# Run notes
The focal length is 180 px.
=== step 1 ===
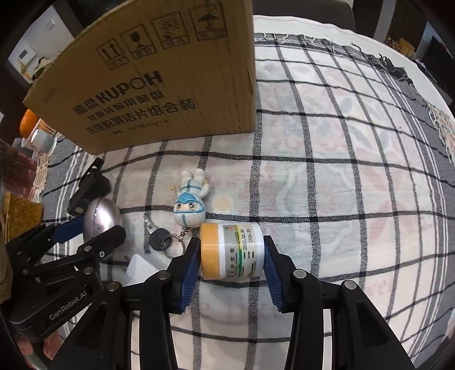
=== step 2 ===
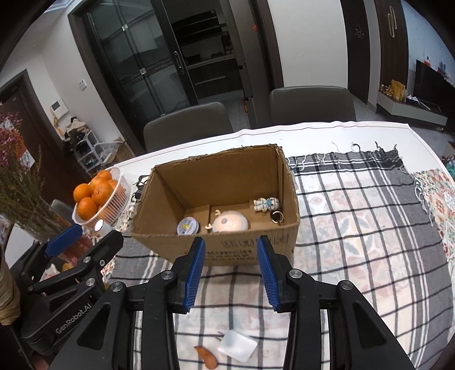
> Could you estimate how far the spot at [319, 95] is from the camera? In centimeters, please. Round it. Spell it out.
fifty-four centimetres
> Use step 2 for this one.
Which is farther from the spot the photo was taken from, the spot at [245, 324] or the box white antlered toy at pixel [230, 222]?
the box white antlered toy at pixel [230, 222]
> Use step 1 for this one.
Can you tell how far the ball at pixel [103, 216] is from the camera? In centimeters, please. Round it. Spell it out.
thirteen centimetres
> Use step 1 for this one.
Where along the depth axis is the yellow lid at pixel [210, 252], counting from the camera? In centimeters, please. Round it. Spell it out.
ten centimetres
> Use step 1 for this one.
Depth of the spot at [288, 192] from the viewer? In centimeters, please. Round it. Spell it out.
fifteen centimetres
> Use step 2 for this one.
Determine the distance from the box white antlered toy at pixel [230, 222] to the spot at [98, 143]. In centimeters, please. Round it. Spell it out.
one hundred seventy-six centimetres
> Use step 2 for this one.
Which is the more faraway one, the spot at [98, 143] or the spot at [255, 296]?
the spot at [98, 143]
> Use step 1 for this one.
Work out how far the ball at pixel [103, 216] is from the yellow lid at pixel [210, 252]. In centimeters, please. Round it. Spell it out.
eleven centimetres
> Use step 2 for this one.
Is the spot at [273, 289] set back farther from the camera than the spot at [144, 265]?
no
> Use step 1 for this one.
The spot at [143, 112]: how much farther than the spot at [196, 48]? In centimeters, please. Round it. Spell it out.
five centimetres
